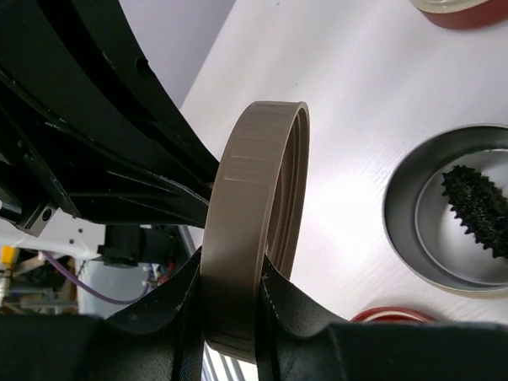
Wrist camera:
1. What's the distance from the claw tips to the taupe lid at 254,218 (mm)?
Roughly 53 millimetres
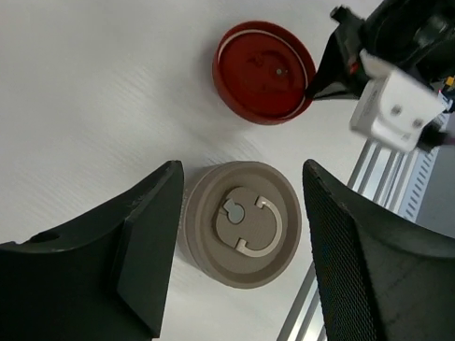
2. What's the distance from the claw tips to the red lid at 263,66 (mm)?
Roughly 280 millimetres
